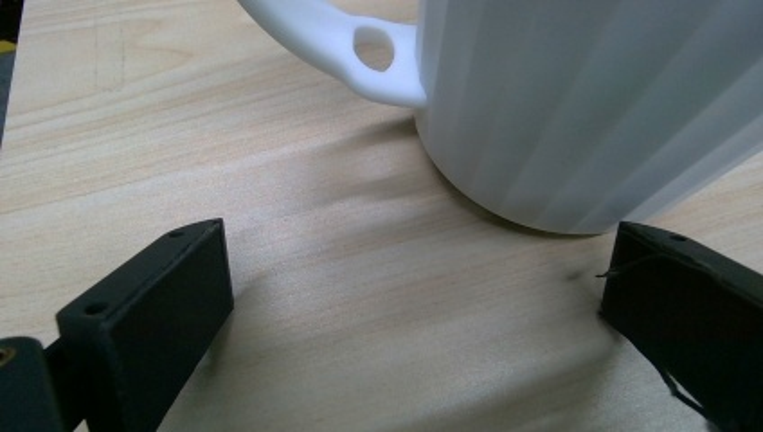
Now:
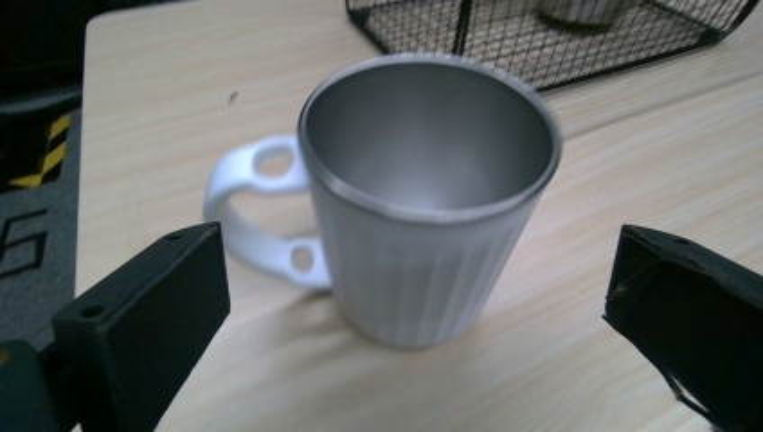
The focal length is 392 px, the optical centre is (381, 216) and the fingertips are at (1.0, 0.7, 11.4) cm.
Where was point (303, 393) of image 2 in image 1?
[352, 284]
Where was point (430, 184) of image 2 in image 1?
out of view
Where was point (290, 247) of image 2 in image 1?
[353, 25]
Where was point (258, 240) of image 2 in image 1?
[299, 0]
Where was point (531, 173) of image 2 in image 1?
out of view
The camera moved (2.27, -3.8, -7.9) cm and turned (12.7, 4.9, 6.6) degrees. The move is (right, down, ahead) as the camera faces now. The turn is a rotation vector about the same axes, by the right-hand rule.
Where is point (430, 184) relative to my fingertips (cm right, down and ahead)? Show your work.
In image 1: out of view, so can't triangulate
Depth by eye ≈ 18.8 cm
Right of the camera = (x − centre x) × depth ÷ focal length = (430 − 381) × 18.8 ÷ 392 = 2.4 cm
Down from the camera = (y − centre y) × depth ÷ focal length = (184 − 216) × 18.8 ÷ 392 = -1.5 cm
Offset = (right, down, depth) − fingertips = (2.4, -1.5, 18.8) − (1.0, 0.7, 11.4) = (1.4, -2.2, 7.4) cm
Between the fingers? no
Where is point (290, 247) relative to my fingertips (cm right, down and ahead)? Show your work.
In image 1: (353, 25)
Lens distortion: small
Without the rotation = (353, 25) rotated by (-12.7, -4.9, -6.6) degrees = (307, 128)
Disparity in y = 128 − 247 = -119 px
Pixels from centre = 128 − 216 = -88 px
Depth = (focal length × move down − pixels from centre × move ahead) ÷ disparity = (392 × (-3.8) − (-88) × (-7.9)) ÷ (-119) = (-1489.6 − 695.2) ÷ (-119) = -2184.8 ÷ (-119) = 18.4 cm
Right of the camera = (x − centre x) × depth ÷ focal length = (290 − 381) × 18.4 ÷ 392 = -4.3 cm
Down from the camera = (y − centre y) × depth ÷ focal length = (247 − 216) × 18.4 ÷ 392 = 1.5 cm
Offset = (right, down, depth) − fingertips = (-4.3, 1.5, 18.4) − (1.0, 0.7, 11.4) = (-5.3, 0.8, 7.0) cm
Between the fingers? no
